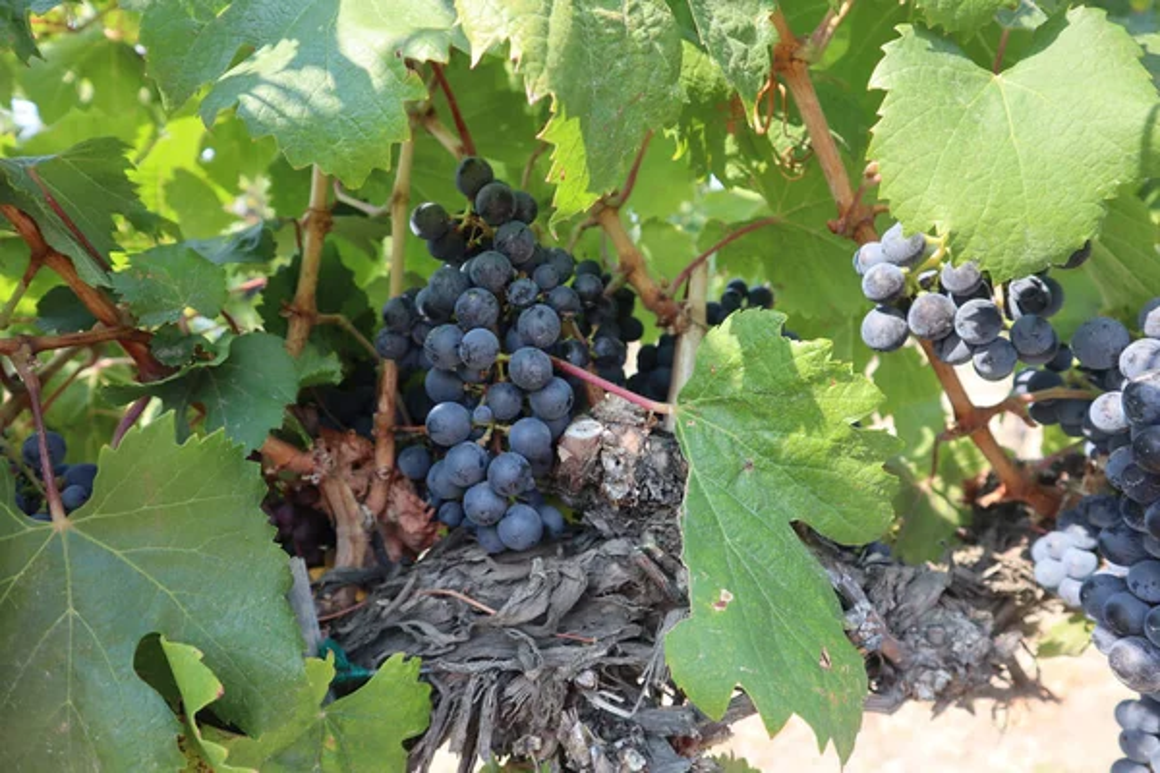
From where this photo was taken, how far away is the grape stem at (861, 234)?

55.7 centimeters

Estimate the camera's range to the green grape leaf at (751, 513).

48.4 centimeters

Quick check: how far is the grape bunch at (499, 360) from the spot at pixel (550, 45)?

11.9 centimeters

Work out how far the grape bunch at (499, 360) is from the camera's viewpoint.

52.0 centimeters

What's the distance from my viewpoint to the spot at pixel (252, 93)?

48.1 centimeters

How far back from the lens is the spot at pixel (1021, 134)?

48.6 centimeters

